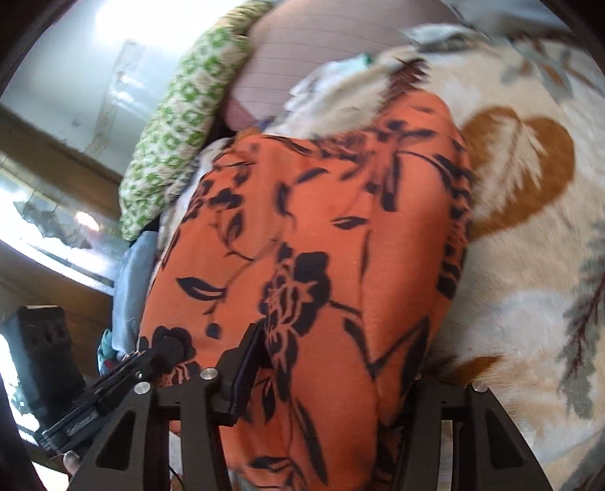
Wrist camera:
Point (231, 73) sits 352 millimeters from the camera.
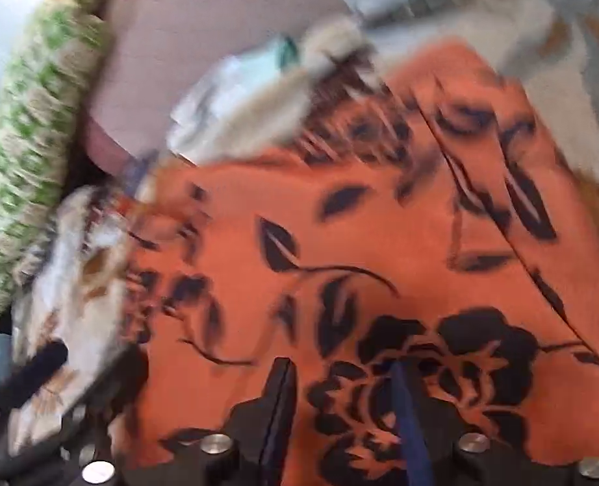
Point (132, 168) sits 479 millimeters from the camera.
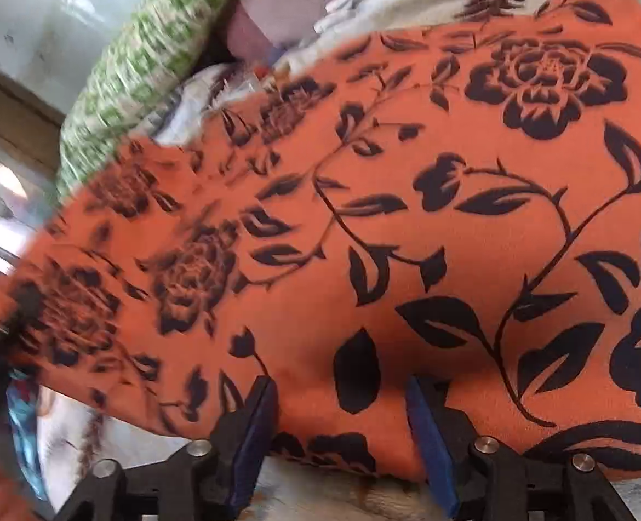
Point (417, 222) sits 127 millimeters from the camera.
